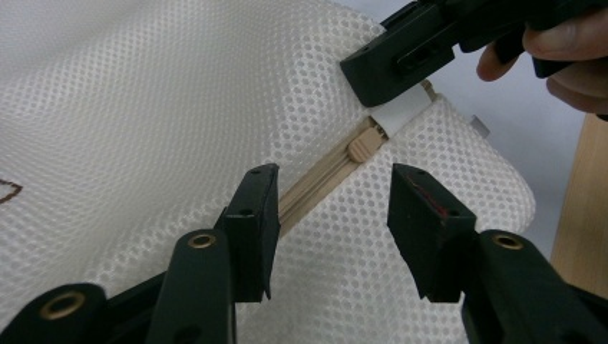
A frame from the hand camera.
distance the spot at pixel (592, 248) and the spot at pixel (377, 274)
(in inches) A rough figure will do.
8 in

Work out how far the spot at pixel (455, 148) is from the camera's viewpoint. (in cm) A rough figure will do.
14 cm

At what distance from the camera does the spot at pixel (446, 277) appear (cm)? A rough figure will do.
7 cm

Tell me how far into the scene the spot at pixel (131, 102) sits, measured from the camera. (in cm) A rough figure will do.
18 cm

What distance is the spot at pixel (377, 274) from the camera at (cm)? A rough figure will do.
12 cm

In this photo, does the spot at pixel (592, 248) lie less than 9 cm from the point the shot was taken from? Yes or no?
no

